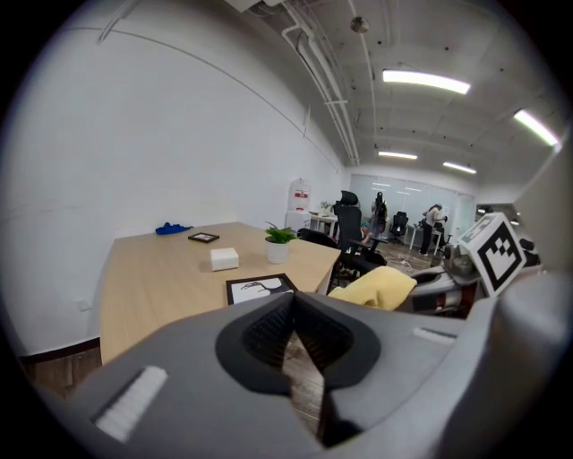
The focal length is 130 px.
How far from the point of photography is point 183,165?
76.3cm

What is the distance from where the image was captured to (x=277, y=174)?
1648mm

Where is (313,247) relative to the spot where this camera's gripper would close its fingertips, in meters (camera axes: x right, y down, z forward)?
(0.146, 0.059, 0.664)

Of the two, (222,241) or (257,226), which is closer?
(222,241)

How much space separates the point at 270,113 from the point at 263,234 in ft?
4.683

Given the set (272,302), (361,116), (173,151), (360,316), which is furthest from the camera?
(361,116)

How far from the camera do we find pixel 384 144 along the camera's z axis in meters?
3.218

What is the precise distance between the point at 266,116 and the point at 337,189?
3560mm

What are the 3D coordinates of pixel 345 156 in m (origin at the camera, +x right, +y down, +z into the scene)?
(2.142, -2.691, 4.421)

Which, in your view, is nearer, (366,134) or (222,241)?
(222,241)

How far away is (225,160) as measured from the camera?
1030 mm

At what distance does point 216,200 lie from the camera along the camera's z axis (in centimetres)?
105.4

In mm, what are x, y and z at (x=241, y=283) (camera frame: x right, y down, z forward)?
(-139, 166, 378)

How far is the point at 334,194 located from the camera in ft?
13.073

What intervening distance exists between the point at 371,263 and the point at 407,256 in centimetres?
242.2

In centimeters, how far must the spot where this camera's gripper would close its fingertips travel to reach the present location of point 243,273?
38.4

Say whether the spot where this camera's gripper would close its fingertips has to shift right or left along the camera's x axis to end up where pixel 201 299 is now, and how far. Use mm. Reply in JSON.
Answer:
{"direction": "left", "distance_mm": 228}

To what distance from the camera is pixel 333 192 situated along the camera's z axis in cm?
382.5

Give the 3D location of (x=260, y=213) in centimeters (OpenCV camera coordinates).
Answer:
(-31.9, -17.5, 154.3)

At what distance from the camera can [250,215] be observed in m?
1.423

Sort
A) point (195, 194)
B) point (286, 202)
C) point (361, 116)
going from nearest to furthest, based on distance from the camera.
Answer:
point (195, 194) → point (286, 202) → point (361, 116)

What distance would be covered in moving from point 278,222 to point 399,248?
369.5cm

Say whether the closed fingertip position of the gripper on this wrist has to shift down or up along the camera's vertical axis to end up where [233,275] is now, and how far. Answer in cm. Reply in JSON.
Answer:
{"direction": "down", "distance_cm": 10.5}

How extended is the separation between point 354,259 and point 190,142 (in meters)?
1.841

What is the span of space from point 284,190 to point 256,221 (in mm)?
638

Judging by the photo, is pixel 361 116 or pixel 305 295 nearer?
pixel 305 295

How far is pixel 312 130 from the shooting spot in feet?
6.977
